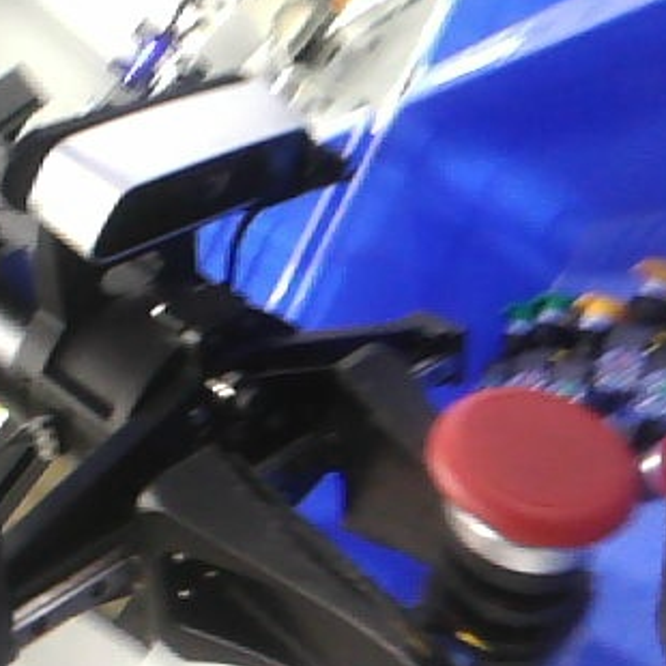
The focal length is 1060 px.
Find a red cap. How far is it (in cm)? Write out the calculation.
Pixel: (525, 460)
Edge pixels: (437, 419), (627, 514)
Apparent span = sqrt((627 - 437)**2 + (514 - 419)**2) = 212 px
Real span ~ 3.8 cm
Distance from the camera = focal length * real span / apparent span = 1060 * 3.8 / 212 = 19.0 cm
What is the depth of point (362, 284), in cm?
66.9
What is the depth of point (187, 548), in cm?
22.8
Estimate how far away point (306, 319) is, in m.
0.654
